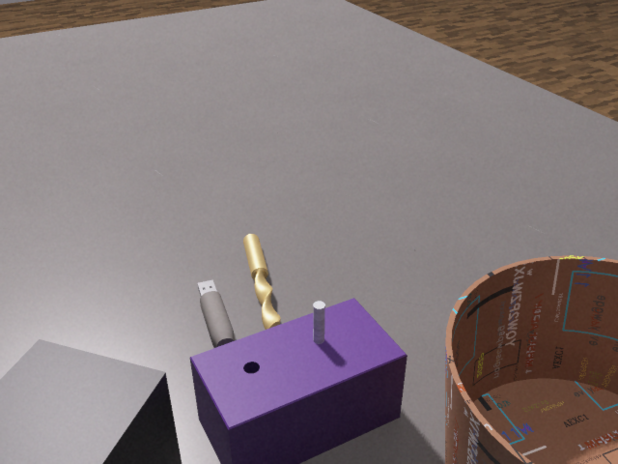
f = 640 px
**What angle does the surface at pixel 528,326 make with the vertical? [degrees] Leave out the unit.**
6

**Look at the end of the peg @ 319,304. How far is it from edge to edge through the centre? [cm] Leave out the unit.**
0.5

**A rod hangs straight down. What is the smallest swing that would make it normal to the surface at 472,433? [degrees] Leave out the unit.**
84

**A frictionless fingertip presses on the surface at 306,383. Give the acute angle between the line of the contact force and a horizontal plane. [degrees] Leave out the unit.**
90

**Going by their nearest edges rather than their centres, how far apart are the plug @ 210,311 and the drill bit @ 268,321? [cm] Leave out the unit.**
1.6

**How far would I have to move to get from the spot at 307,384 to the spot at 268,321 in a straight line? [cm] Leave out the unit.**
7.8

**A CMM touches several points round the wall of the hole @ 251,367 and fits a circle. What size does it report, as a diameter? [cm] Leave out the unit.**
0.6

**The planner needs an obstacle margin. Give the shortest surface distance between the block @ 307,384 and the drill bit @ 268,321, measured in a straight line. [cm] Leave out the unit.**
3.0

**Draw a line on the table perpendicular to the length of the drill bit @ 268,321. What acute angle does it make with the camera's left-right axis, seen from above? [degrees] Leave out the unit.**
13

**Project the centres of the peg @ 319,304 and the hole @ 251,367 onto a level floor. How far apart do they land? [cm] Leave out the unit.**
3.0

